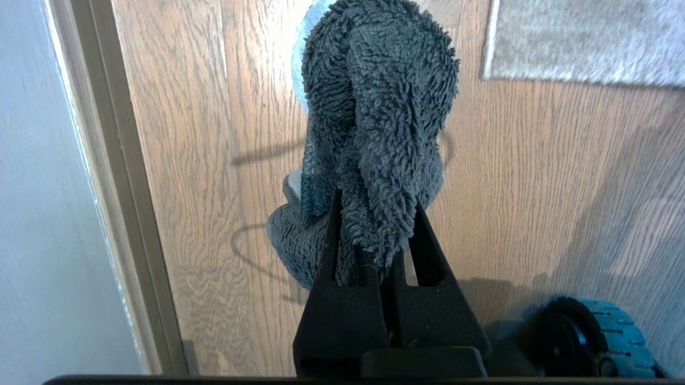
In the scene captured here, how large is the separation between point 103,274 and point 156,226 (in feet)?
0.296

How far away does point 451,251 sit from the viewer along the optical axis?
0.480 metres

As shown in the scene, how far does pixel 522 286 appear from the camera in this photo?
50.0cm

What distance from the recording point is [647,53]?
14.03 inches

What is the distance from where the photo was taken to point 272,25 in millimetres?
368

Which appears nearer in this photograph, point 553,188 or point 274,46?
point 274,46

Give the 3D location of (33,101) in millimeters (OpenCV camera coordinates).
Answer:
(-262, -83, 296)

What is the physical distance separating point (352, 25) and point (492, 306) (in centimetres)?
50.7

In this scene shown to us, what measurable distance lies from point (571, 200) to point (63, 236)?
1.883 feet

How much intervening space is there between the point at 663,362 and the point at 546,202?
0.362 metres

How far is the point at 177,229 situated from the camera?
0.473 m

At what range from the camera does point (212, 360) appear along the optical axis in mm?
574

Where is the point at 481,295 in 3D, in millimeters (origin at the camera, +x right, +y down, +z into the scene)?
(203, 142, 508)

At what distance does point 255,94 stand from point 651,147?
1.547 feet

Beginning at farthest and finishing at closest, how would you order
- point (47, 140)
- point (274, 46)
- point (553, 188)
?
point (553, 188), point (274, 46), point (47, 140)

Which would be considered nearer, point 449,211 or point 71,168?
point 71,168

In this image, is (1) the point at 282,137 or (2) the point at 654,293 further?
(2) the point at 654,293

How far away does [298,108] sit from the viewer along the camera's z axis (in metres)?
0.405

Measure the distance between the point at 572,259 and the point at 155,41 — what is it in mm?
586

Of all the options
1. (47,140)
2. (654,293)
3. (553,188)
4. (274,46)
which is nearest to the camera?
(47,140)

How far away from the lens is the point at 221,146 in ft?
1.392

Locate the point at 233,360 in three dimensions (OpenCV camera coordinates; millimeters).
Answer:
(-179, 266, 573)

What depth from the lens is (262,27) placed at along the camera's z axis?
36.9 centimetres
